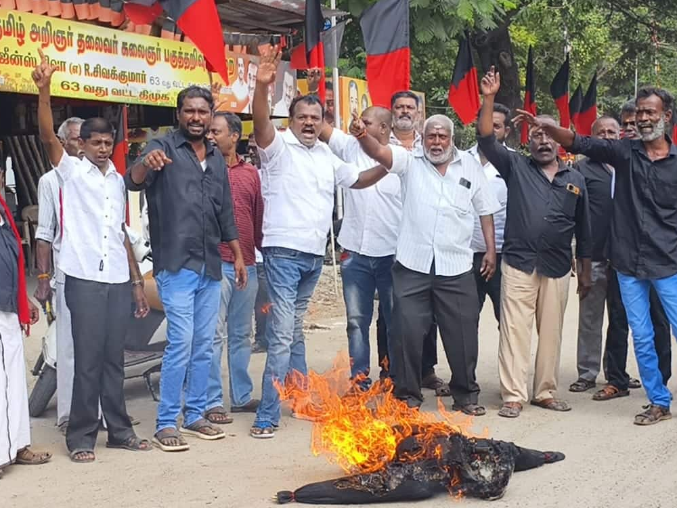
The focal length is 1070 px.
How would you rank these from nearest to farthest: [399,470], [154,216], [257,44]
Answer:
[399,470], [154,216], [257,44]

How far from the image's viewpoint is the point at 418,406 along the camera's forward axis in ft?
23.9

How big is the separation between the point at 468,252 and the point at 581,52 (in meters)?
24.5

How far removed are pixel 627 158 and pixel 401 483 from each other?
3109 millimetres

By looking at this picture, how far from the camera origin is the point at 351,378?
7.79m

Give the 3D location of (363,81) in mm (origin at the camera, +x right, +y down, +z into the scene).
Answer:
(341, -2385, 14864)

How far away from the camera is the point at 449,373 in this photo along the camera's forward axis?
890 centimetres

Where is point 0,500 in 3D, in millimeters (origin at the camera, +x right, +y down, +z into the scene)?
(-1746, 1270, 5487)

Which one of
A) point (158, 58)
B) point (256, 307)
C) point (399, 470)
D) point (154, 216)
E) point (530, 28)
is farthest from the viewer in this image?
point (530, 28)

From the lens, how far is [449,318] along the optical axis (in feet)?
23.9

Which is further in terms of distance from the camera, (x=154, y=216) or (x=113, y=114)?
(x=113, y=114)

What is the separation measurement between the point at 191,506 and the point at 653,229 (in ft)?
12.1

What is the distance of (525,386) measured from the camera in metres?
7.50

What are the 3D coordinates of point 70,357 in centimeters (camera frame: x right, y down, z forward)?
(-175, 67, 694)

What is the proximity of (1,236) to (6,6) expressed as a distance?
18.0ft

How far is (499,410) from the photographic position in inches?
294

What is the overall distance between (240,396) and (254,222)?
1.25m

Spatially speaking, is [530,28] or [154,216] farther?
[530,28]

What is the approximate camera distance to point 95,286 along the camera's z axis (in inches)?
248

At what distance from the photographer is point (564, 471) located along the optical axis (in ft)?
19.3

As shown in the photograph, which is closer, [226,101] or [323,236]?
[323,236]

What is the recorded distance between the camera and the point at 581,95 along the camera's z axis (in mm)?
21284

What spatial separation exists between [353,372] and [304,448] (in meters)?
1.35
